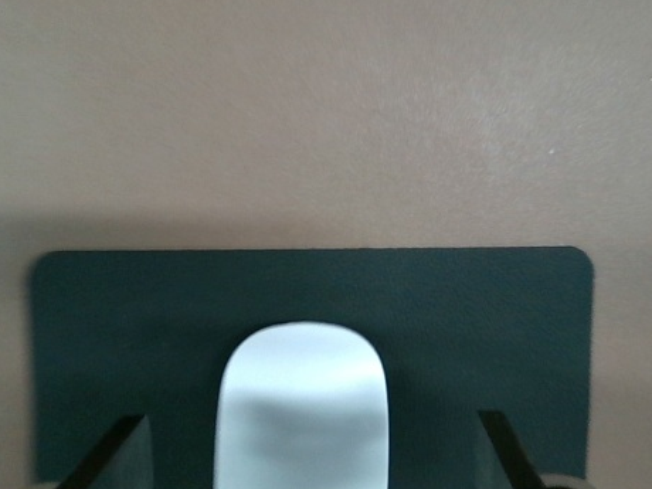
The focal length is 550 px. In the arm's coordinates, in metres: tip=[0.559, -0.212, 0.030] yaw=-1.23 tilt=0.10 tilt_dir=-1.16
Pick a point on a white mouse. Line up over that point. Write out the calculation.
White mouse: pixel (304, 423)
Where the gripper would land: (313, 391)
Error right in the image ≈ -0.003 m
Error up in the image ≈ -0.011 m
Image right, in the arm's axes = (cos(yaw), sin(yaw)) = (cos(-1.23), sin(-1.23)) = (0.334, -0.942)
Image up, in the arm's axes = (-sin(yaw), cos(yaw)) = (0.942, 0.334)
Move = error right × image right + error up × image up = -0.003 × (0.334, -0.942) + (-0.011) × (0.942, 0.334) = (-0.011, -0.001) m
Target = tip + move = (0.559, -0.212) + (-0.011, -0.001) = (0.548, -0.213) m
Distance to move = √((-0.011)² + (-0.001)²) = 0.011 m
Lined up before moving (within 0.02 m)? 0.011 < 0.02, so yes
